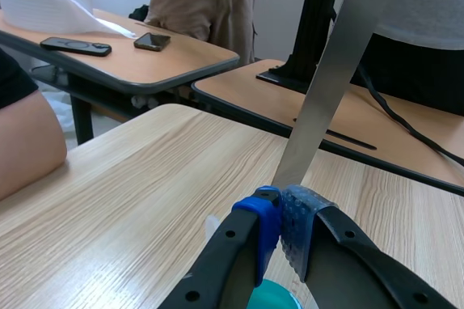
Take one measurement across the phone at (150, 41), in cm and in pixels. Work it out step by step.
Actual span ≈ 9.0 cm
Opposite edges: (136, 39), (167, 44)
Span in the image = √((167 - 136)² + (44 - 39)²) = 31 px
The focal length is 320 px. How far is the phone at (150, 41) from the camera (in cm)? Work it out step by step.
Distance from the camera = focal length · actual span / span in the image = 320 · 9.0 / 31 = 92.9 cm
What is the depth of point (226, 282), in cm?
7.2
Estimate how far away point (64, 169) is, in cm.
42.0
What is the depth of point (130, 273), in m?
0.308
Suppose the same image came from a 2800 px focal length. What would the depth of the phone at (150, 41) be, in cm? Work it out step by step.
Distance from the camera = focal length · actual span / span in the image = 2800 · 9.0 / 31 = 812.9 cm
